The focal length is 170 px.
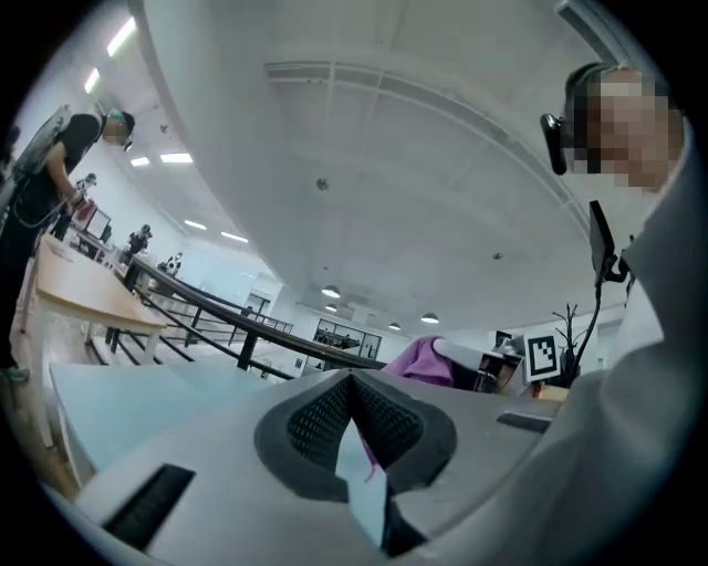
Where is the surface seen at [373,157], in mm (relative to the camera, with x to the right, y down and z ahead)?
(305, -1940, 2210)

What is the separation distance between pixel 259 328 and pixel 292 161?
2.808 metres

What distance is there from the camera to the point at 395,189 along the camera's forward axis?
2.605 meters

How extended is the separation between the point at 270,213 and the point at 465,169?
345.5cm

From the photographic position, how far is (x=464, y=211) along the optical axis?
2464 mm

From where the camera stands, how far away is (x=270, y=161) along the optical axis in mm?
2186

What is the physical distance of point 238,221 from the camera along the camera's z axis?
238.3 cm

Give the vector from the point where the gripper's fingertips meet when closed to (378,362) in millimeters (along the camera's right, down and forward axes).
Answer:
(146, 429, 846)

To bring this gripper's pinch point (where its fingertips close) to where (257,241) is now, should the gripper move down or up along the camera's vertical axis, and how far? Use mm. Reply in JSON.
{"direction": "up", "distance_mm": 919}

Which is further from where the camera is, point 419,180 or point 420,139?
point 419,180

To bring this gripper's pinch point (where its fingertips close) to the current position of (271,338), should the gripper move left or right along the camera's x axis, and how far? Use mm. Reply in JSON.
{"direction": "left", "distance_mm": 486}

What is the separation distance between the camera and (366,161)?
90.52 inches

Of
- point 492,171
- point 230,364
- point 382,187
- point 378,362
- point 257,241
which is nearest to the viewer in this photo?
point 230,364

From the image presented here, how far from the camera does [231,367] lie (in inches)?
27.13

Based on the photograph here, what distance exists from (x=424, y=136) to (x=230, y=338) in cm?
491.9

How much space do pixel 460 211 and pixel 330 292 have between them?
11.987ft

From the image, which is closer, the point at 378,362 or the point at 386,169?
the point at 378,362

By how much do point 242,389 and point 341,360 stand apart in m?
0.530

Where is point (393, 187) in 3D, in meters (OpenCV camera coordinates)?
(0.678, -1.640, 2.587)

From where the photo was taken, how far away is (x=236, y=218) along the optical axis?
229.0 cm

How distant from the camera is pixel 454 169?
1.986 m

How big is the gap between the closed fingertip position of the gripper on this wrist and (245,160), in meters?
2.838

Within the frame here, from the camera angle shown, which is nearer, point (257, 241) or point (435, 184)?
point (435, 184)

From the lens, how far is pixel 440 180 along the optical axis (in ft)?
7.247

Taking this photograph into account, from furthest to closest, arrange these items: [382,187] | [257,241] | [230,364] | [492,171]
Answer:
[257,241], [382,187], [492,171], [230,364]

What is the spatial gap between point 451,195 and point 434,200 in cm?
31.2

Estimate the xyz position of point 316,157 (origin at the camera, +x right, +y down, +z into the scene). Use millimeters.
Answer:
(-610, -2100, 2369)
